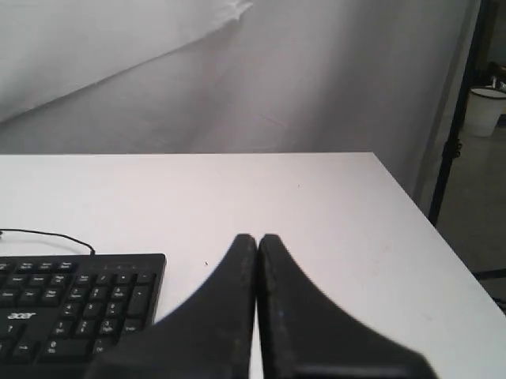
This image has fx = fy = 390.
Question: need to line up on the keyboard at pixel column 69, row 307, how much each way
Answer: 16.4 cm left and 16.2 cm down

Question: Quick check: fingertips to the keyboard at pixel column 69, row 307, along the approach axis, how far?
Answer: 19.0 cm

